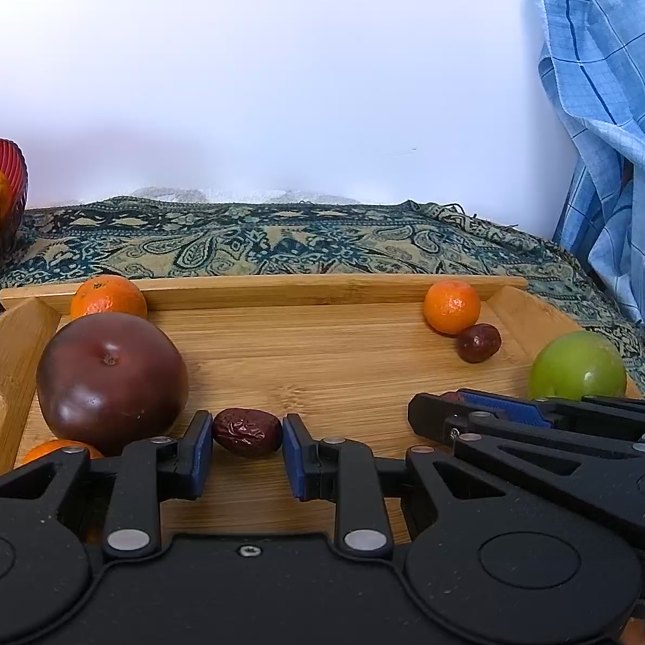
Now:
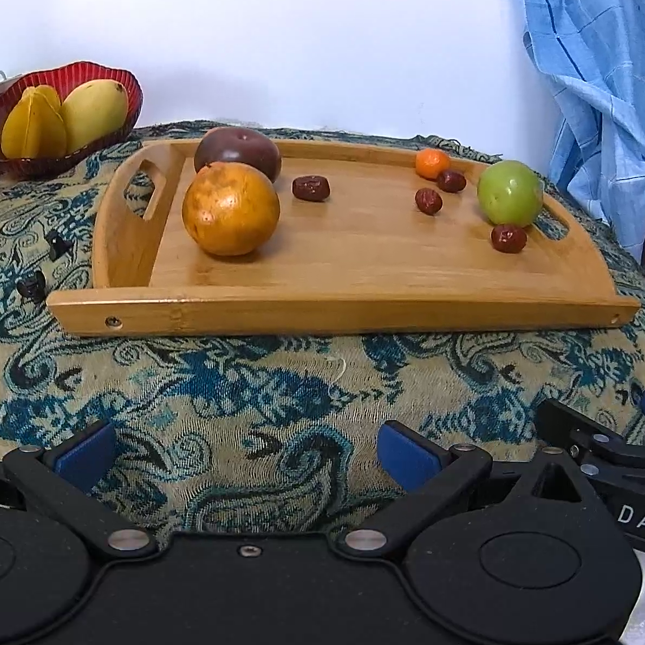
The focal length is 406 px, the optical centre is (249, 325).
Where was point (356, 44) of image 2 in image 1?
[329, 77]
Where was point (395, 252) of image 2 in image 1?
hidden
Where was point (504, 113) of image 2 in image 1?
[512, 161]
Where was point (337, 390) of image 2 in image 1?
out of view
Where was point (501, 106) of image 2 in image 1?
[510, 152]
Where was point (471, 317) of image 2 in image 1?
out of view
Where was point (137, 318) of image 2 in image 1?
out of view
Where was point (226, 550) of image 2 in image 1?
on the gripper
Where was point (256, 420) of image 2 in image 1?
out of view
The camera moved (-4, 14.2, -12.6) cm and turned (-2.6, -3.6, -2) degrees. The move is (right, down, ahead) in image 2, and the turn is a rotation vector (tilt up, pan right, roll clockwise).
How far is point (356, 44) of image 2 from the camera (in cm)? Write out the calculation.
Match in image 1: (329, 77)
Lens distortion: too large to triangulate
Depth by eye ≈ 53.0 cm
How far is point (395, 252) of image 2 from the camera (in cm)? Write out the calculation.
Match in image 1: hidden, so can't triangulate
Depth by eye ≈ 24.4 cm
